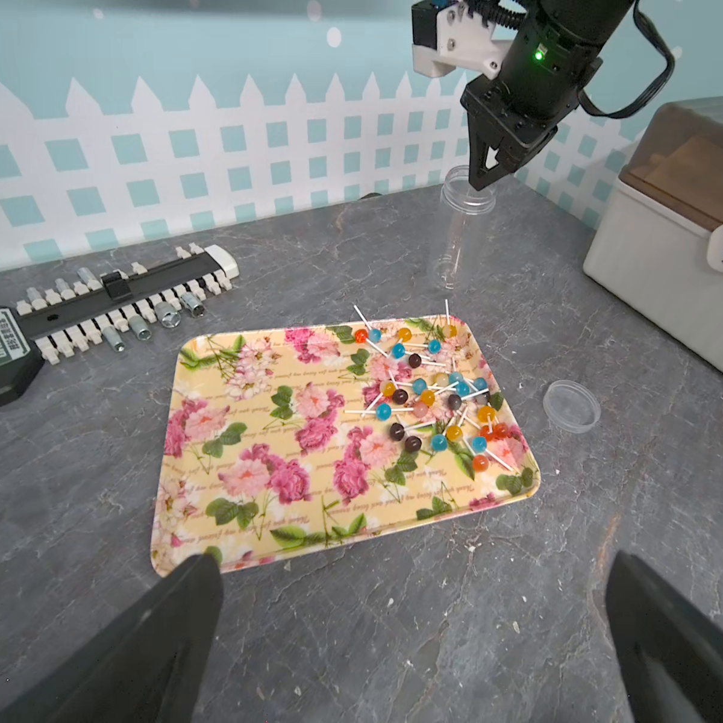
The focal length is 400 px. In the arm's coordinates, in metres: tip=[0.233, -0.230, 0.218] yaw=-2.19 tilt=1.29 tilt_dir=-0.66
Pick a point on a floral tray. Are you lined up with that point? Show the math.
Floral tray: pixel (284, 478)
Where the gripper would land if lowered straight down: (356, 714)
Gap right in the image: about -0.069 m
Gap up in the image: about 0.134 m
Image right, in the arm's axes = (cos(yaw), sin(yaw)) = (cos(-2.19), sin(-2.19)) = (-0.580, -0.814)
Image up, in the arm's axes = (-sin(yaw), cos(yaw)) = (0.814, -0.580)
Move = gap right * image right + gap up * image up = -0.069 * (-0.580, -0.814) + 0.134 * (0.814, -0.580) = (0.149, -0.022) m
Goal = tip + move = (0.233, -0.230) + (0.149, -0.022) = (0.382, -0.252) m
Distance to move = sqrt(0.149^2 + (-0.022)^2) = 0.151 m
Lined up (within 0.02 m)? 0.151 >= 0.02, so no
